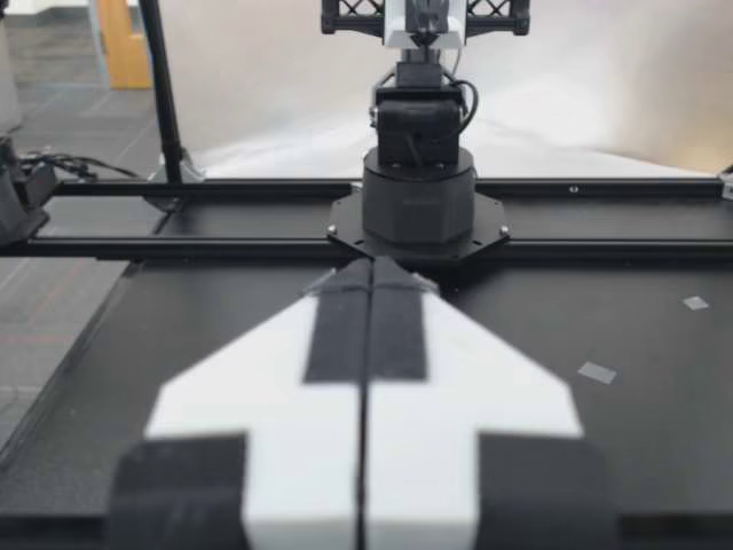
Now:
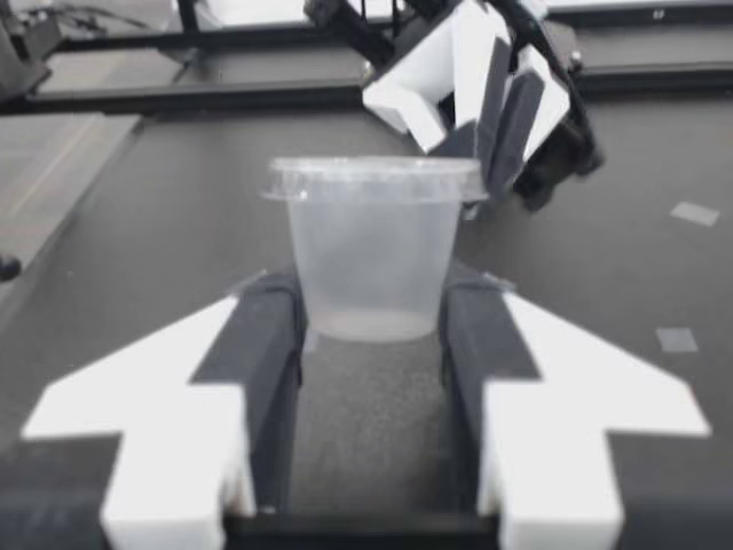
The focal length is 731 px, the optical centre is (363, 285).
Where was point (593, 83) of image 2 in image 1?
[518, 251]
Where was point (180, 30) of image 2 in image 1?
[165, 181]
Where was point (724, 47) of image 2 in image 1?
[625, 222]
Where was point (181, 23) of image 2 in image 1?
[166, 175]
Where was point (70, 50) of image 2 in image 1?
[64, 195]
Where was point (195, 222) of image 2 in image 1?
[182, 365]
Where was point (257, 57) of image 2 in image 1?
[233, 209]
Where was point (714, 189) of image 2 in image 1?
[611, 349]
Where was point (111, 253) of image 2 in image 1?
[110, 391]
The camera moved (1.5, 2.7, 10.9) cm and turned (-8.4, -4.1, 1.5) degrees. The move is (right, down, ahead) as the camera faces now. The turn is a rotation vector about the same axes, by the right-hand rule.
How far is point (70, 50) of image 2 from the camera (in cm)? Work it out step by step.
Match in image 1: (64, 195)
Lens distortion: small
Without the rotation = (64, 195) rotated by (8.4, 4.1, -1.5) degrees = (112, 95)
Parallax in y = 95 - 50 = 45 px
Pixels from centre = 95 - 285 = -190 px
Depth = (focal length * move down - pixels from centre * move ahead) / parallax = (731 * 2.7 - (-190) * 10.9) / 45 = (1973.7 - (-2071)) / 45 = 4044.7 / 45 = 89.9 cm
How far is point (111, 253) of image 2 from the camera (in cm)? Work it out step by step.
Match in image 1: (110, 391)
Lens distortion: small
Without the rotation = (110, 391) rotated by (8.4, 4.1, -1.5) degrees = (171, 288)
Parallax in x = 171 - 111 = 60 px
Pixels from centre = 171 - 363 = -192 px
Depth = (focal length * move right - pixels from centre * move ahead) / parallax = (731 * 1.5 - (-192) * 10.9) / 60 = (1096.5 - (-2092.8)) / 60 = 3189.3 / 60 = 53.2 cm
